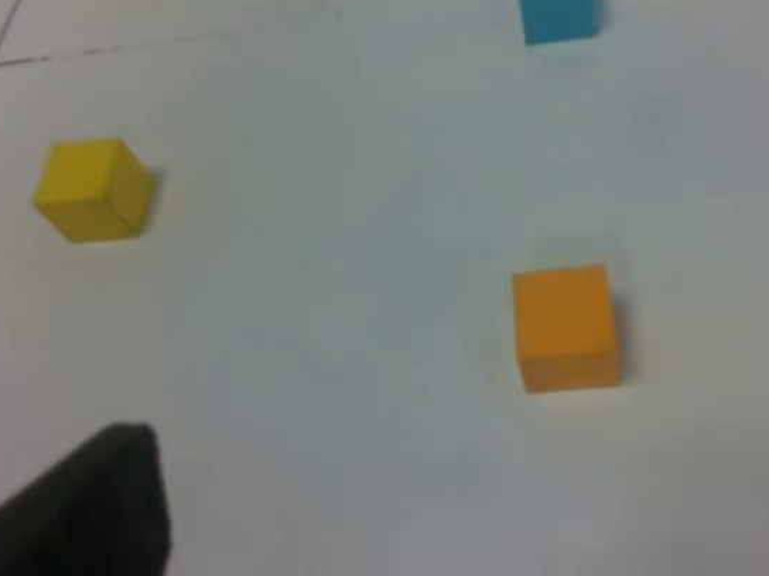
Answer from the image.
Quick one: is the orange block @ (567, 349) under 2 centimetres wide? Return a boolean. False
I'd like the distance from the camera to the orange block @ (567, 349). A rough figure will do. 34 centimetres
